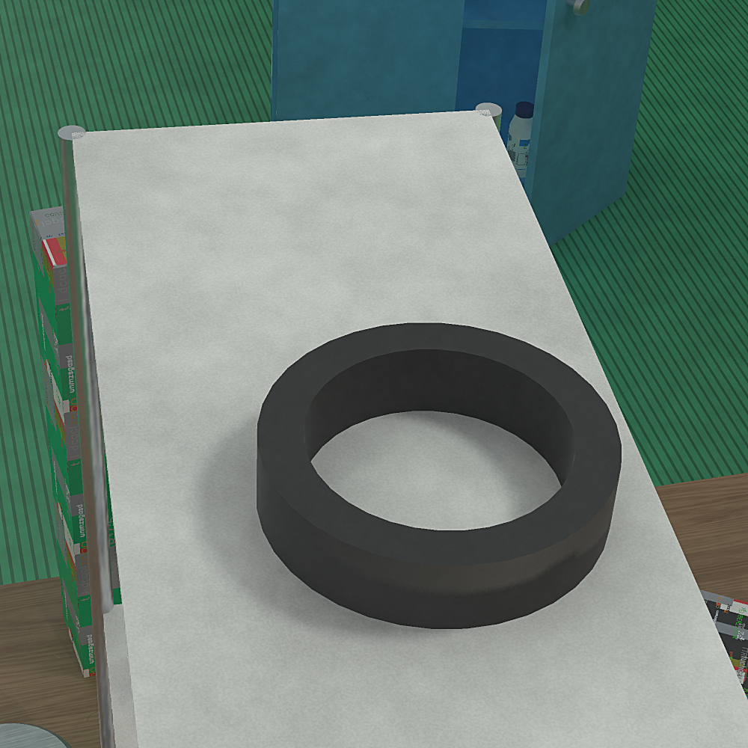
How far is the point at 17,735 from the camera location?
1040mm

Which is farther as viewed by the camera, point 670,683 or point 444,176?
point 444,176

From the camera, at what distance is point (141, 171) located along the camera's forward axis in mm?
645

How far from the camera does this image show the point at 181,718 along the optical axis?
0.457 m

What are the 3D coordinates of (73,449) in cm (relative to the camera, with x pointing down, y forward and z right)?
(4.2, 100.2, -16.5)

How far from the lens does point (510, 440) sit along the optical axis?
0.544m

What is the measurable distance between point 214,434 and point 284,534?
58 mm

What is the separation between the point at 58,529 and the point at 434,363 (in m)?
0.599

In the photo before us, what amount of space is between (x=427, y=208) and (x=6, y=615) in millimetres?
615

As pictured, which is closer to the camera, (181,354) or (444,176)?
(181,354)

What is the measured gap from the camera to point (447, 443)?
54.2 cm

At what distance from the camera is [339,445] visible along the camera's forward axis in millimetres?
539

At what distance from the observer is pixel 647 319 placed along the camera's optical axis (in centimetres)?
263.9

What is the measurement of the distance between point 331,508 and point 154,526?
56 mm

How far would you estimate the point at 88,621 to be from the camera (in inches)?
42.91

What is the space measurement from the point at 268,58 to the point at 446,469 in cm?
269.6

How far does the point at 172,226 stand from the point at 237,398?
9.3 centimetres

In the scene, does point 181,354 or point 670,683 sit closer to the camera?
point 670,683

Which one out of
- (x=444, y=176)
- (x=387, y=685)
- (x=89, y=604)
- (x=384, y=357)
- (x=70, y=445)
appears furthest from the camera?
(x=89, y=604)

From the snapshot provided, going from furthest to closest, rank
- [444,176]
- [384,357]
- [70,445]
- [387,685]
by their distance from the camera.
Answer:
[70,445]
[444,176]
[384,357]
[387,685]

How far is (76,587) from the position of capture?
3.513ft

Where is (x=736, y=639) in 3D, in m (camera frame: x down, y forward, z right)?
(0.168, 1.155, 0.229)

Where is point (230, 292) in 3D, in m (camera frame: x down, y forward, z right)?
(-0.026, 0.593, -0.047)
